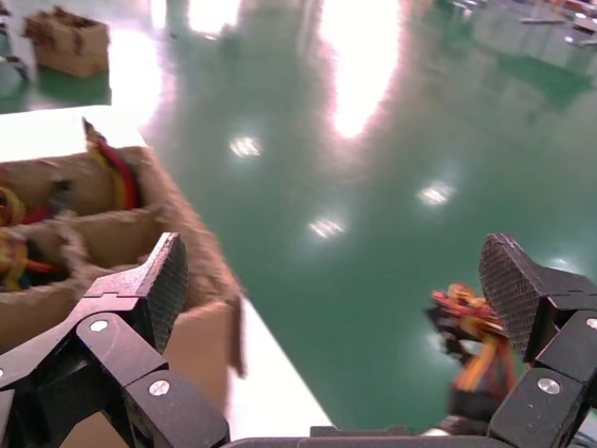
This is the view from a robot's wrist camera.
Between point (562, 244) and point (440, 170), the greater distance from the camera belongs to point (440, 170).
Between point (215, 375) and point (23, 101), the one that lies farther from the camera is point (23, 101).
Weighing point (273, 72) against point (561, 263) for camera distance, the nearer is point (561, 263).
